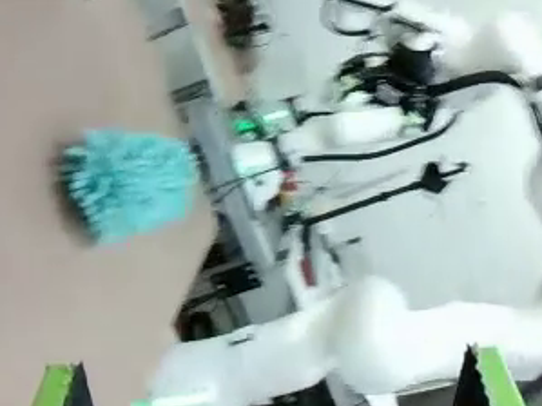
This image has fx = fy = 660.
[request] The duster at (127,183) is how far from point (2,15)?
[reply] 20.9 centimeters
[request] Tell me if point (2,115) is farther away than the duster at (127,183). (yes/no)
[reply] No
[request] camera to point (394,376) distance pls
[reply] 87.5 centimeters
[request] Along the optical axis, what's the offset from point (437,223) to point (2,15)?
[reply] -306.0 centimeters
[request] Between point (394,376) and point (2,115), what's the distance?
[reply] 61.3 centimeters
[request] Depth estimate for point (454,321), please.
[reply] 91.0 centimeters
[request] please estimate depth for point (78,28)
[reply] 74.6 centimeters
